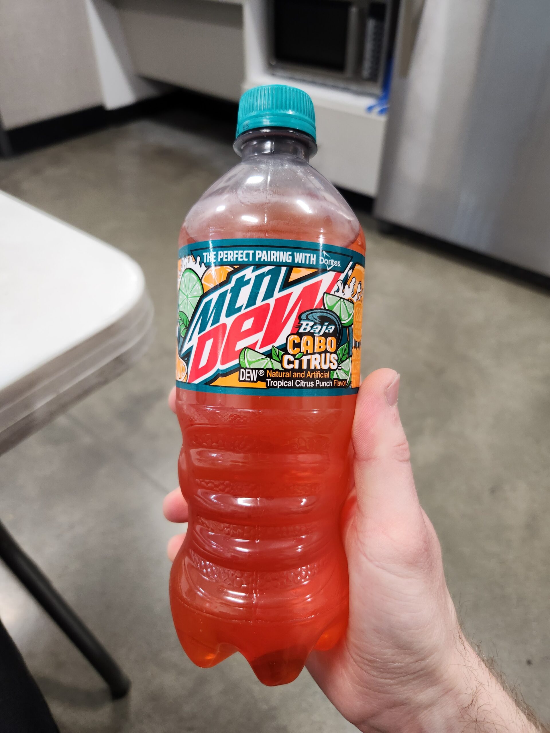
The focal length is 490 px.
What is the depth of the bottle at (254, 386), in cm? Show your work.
Endpoints: (280, 83), (265, 684)
Physical span ≈ 24.0 cm
Span in the image = √((280 - 265)² + (684 - 83)²) = 601 px
Distance = focal length · physical span / span in the image = 490 · 24.0 / 601 = 19.6 cm
